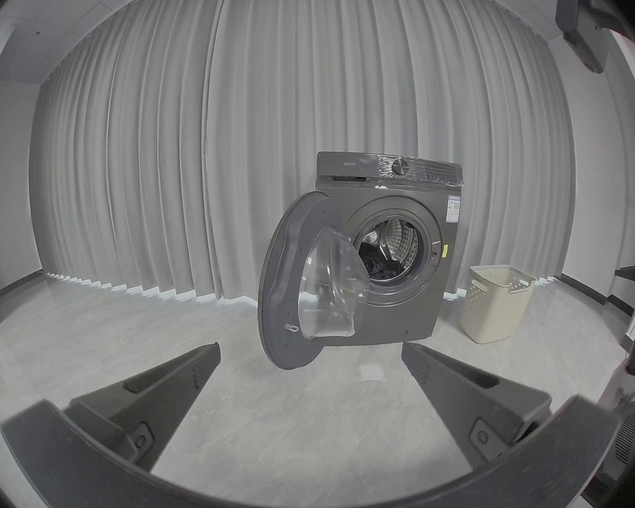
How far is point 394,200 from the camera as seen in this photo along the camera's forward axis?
0.678 meters

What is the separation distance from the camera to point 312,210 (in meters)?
0.380

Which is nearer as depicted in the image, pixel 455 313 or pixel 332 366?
pixel 332 366

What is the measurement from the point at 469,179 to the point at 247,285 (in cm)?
163.9

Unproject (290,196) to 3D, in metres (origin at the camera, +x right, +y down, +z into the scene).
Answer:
(-0.155, -0.327, 1.067)

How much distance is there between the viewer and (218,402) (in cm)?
55.7

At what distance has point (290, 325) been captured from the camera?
348 millimetres

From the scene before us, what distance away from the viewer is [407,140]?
99.5 centimetres

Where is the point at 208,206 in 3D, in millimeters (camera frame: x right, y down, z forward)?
(-649, -283, 1028)

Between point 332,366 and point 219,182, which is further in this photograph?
point 219,182

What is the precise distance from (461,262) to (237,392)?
1.528 metres

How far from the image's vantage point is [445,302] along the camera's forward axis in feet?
4.017

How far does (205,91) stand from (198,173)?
0.503 metres

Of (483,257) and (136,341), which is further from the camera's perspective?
(483,257)

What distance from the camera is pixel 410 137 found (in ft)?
3.203

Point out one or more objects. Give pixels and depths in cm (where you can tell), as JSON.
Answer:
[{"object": "washing machine", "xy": [435, 312], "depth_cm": 83.4}, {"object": "laundry basket", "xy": [498, 312]}]

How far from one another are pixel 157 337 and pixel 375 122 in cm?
175.4

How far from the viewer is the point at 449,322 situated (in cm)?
100.9
